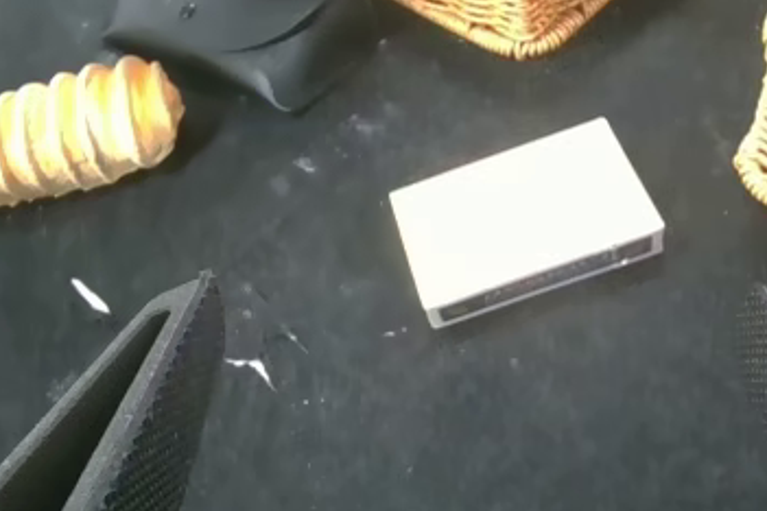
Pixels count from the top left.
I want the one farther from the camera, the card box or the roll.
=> the roll
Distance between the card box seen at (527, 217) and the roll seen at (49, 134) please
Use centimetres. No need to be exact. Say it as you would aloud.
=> twenty-four centimetres
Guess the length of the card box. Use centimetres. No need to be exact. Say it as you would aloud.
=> ten centimetres
